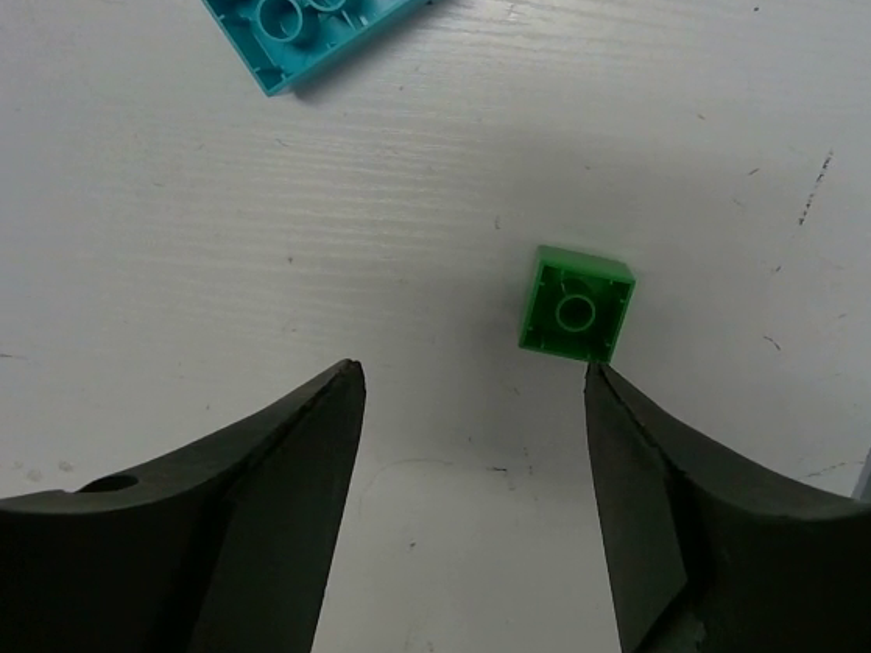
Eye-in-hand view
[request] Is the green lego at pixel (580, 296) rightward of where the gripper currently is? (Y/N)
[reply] Y
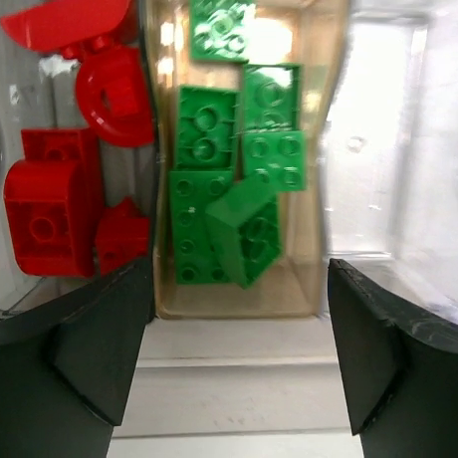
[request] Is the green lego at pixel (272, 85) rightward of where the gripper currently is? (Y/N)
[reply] Y
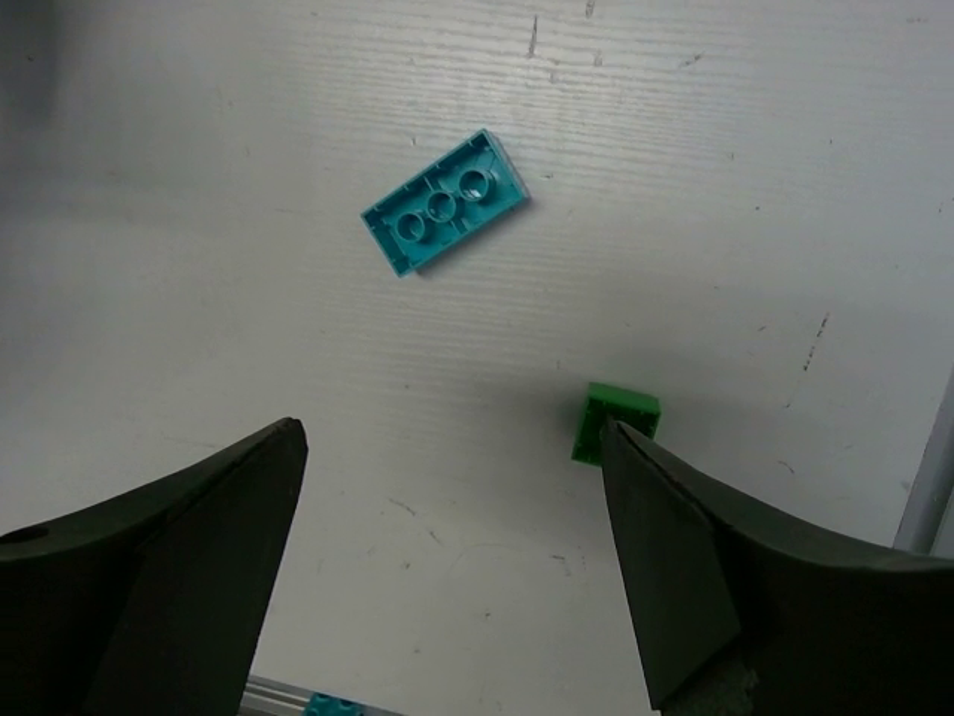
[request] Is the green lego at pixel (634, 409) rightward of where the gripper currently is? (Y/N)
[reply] Y
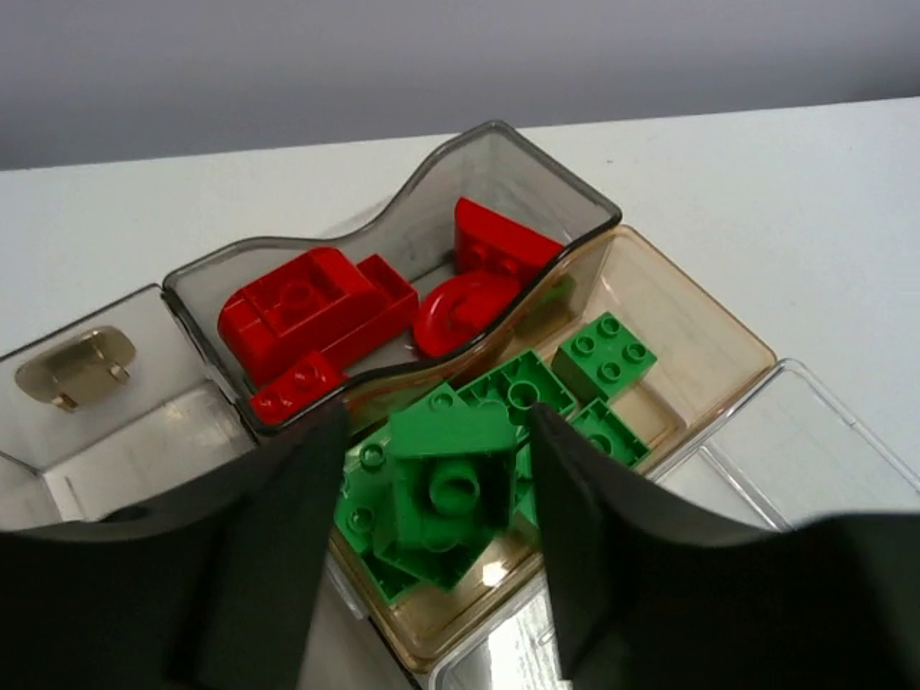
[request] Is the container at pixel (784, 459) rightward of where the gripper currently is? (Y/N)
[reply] Y
